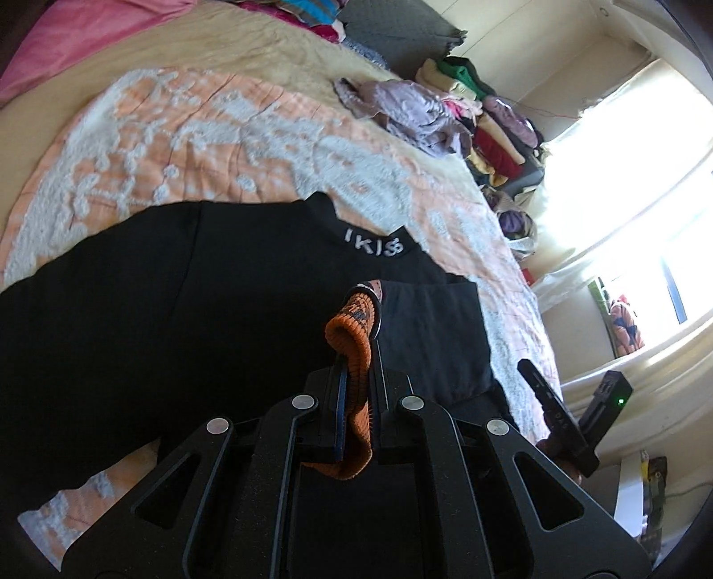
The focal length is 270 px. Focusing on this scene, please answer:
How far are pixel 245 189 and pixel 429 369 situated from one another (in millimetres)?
259

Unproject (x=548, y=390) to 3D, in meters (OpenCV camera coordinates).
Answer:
(0.210, 0.116, 0.229)

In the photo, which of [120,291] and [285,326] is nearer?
[120,291]

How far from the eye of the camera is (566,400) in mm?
1182

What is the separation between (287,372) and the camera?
6.94 inches

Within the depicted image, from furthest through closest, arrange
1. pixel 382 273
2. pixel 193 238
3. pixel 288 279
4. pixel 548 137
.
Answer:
pixel 548 137, pixel 382 273, pixel 288 279, pixel 193 238

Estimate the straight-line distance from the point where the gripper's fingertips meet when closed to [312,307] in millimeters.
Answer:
92

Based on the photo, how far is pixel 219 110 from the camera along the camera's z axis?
0.899ft

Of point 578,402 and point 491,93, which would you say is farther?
point 491,93

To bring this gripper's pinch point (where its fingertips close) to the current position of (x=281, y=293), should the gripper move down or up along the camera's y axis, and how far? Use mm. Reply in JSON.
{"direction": "up", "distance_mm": 28}

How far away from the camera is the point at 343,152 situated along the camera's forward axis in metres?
0.395

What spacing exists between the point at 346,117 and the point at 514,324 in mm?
536

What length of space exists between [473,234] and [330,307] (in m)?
0.469

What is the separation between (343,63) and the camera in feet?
2.679

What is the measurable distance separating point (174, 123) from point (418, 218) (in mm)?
383

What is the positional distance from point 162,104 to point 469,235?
0.595m

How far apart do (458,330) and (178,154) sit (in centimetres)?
37.7

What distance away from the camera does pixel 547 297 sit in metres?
1.467

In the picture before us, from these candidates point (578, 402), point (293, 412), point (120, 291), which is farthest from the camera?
point (578, 402)

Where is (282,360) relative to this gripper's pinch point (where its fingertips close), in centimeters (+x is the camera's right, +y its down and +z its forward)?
(-5.0, 1.8, 4.7)

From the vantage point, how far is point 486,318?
0.421 metres

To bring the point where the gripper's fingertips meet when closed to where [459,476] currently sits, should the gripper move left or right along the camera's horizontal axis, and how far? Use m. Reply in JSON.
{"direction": "right", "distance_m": 0.022}

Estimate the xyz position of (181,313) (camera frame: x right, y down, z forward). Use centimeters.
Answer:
(-10.7, 1.8, 14.4)

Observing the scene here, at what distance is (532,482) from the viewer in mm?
43

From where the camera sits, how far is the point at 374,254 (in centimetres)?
29.6

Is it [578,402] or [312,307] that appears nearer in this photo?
[312,307]

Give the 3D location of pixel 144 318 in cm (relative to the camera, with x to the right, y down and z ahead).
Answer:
(-12.6, 2.1, 12.7)
